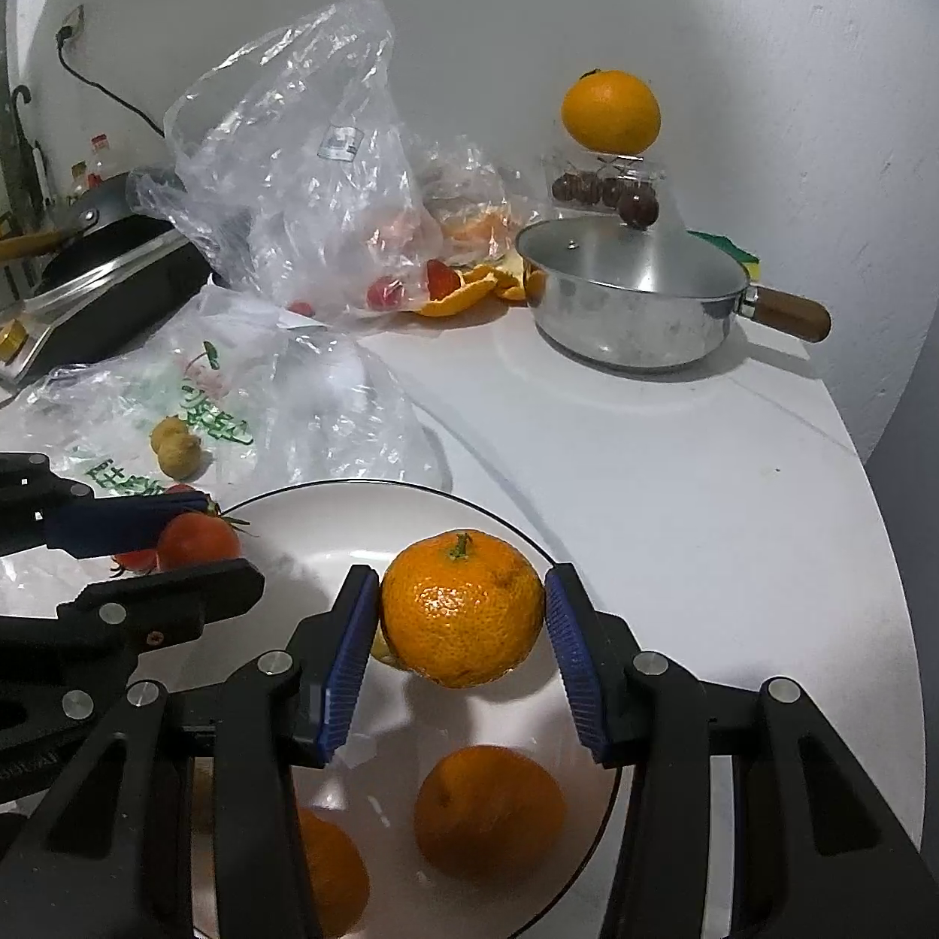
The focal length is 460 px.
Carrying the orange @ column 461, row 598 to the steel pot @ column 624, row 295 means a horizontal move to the right in the frame.
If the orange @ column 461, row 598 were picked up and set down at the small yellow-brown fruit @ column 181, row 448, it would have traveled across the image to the left.
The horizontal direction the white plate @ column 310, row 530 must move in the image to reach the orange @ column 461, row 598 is right.
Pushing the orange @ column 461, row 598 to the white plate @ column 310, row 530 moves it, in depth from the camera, farther
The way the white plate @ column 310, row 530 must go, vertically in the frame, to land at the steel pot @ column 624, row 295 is up.
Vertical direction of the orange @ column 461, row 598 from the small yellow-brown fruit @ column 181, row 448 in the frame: down
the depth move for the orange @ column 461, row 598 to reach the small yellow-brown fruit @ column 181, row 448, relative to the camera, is farther
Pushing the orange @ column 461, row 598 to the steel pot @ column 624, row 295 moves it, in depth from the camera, farther
